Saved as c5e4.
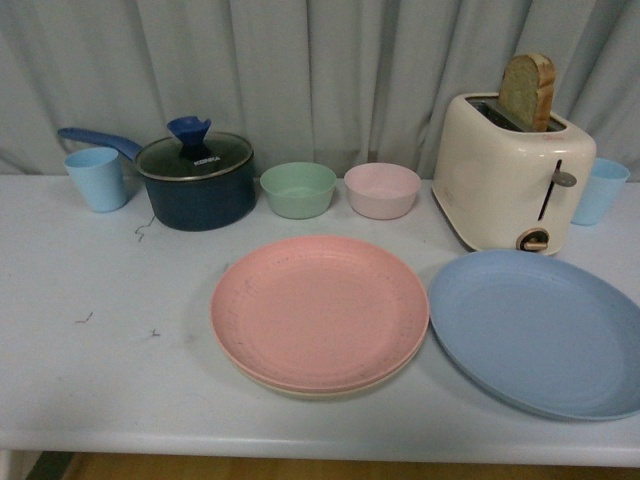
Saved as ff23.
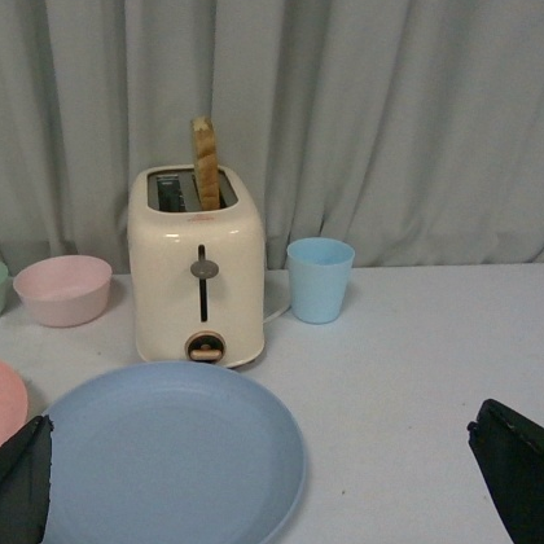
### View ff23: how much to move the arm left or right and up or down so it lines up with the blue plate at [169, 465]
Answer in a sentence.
That's 3.5 cm left and 26.1 cm down.

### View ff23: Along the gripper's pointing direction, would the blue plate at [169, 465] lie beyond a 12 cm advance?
Yes.

